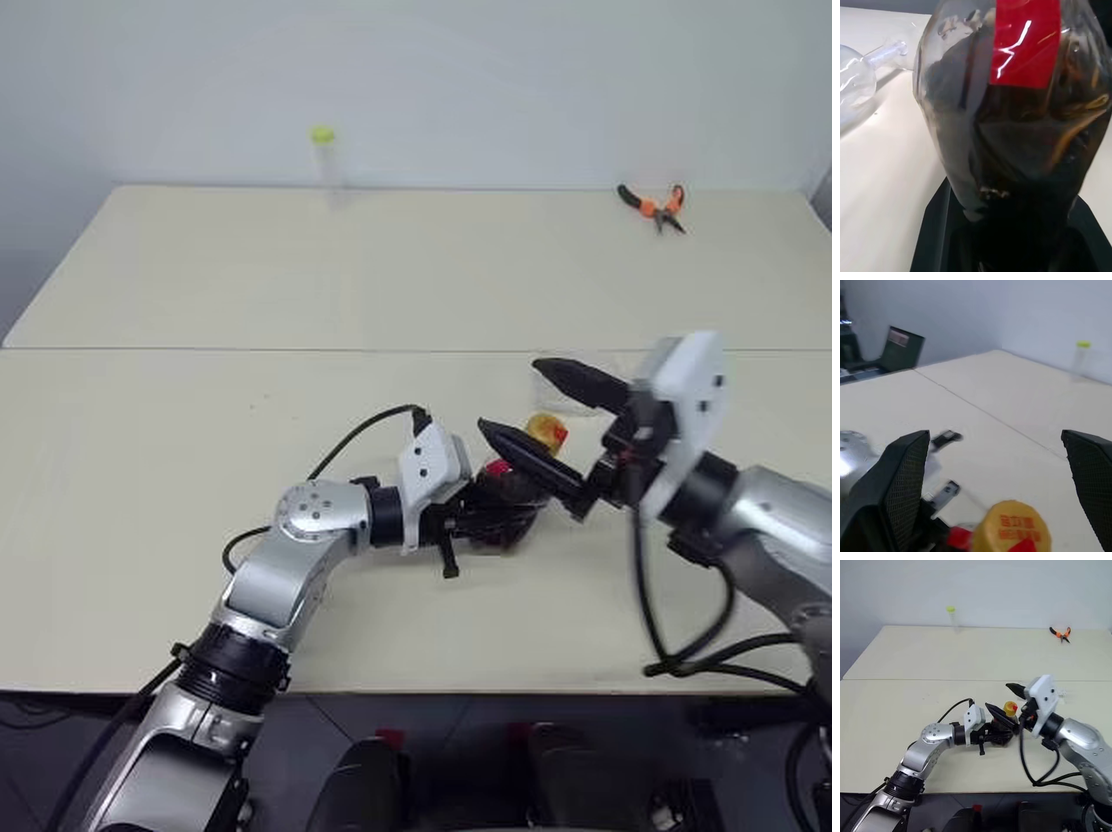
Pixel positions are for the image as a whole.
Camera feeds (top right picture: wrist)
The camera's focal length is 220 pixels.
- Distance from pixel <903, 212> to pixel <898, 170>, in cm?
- 4.1 cm
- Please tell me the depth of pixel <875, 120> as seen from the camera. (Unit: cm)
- 24.3 cm
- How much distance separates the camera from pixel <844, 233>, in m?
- 0.147 m
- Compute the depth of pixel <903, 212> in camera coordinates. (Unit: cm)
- 16.0 cm
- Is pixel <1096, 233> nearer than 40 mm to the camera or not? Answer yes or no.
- No
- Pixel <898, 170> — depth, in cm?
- 18.9 cm
